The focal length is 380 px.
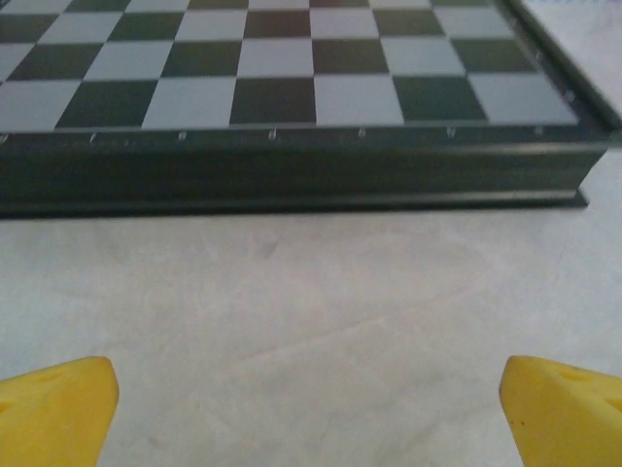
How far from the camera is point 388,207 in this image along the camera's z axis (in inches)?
7.54

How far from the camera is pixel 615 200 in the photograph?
19.8 cm

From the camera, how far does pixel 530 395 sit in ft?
0.271

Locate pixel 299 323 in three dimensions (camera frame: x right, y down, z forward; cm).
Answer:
(-0.2, 3.7, 15.8)

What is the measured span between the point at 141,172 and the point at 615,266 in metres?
0.222

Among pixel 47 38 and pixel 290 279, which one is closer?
pixel 290 279

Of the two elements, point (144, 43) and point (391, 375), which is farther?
point (144, 43)

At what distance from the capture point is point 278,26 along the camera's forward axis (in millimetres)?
230

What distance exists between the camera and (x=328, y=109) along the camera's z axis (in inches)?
7.03

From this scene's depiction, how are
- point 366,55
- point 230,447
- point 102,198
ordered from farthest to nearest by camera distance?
point 366,55 → point 102,198 → point 230,447

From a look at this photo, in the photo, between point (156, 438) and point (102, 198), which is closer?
point (156, 438)

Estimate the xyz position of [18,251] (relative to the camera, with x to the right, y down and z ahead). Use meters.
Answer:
(-0.137, 0.008, 0.180)

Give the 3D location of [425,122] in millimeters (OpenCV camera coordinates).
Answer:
(54, -51, 173)

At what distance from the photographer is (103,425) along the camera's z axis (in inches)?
3.56

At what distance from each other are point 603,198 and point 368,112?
135 millimetres

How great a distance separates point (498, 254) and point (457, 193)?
0.114ft

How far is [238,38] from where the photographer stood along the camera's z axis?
0.221 metres

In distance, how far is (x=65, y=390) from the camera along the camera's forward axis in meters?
0.076

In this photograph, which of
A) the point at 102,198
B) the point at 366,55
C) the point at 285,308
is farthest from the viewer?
the point at 366,55

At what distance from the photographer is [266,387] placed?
142mm

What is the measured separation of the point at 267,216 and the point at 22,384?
12.9cm

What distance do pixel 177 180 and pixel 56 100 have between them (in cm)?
7.4

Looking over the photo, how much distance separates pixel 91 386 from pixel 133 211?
0.119m
